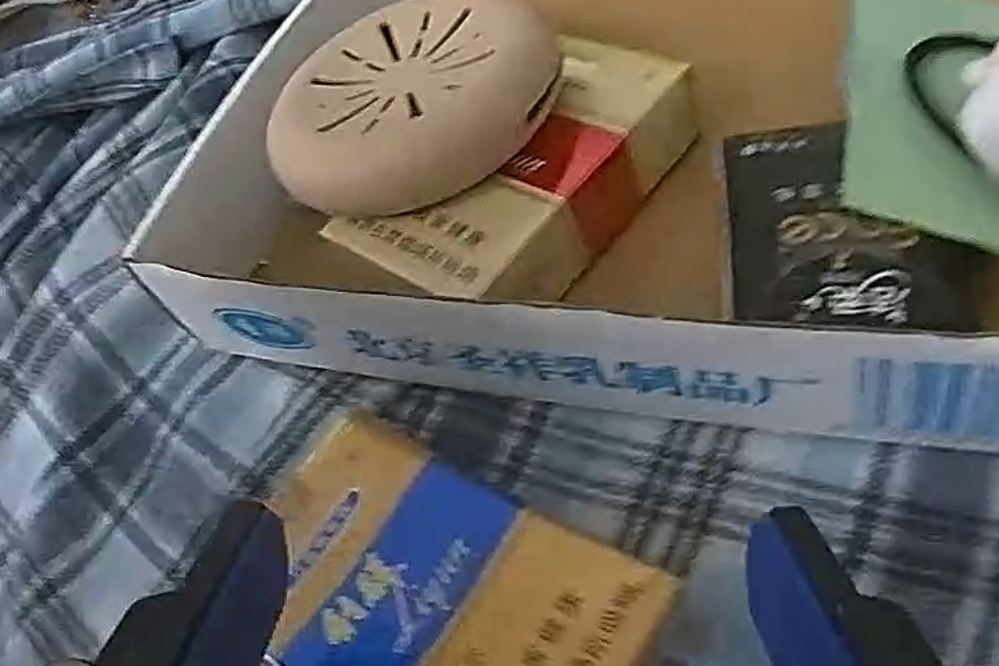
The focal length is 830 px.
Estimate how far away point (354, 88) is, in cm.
21.3
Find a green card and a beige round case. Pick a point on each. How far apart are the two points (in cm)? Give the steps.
Green card: pixel (903, 170), depth ≈ 15.6 cm
Beige round case: pixel (430, 91), depth ≈ 19.8 cm
Offset in the image plane ≈ 10.3 cm
Depth offset = 19.8 - 15.6 = 4.2 cm
Total distance = √(offset in the image plane² + depth offset²) = √(10.3² + 4.2²) = 11.1 cm
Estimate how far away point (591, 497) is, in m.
0.166
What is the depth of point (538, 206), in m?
0.185
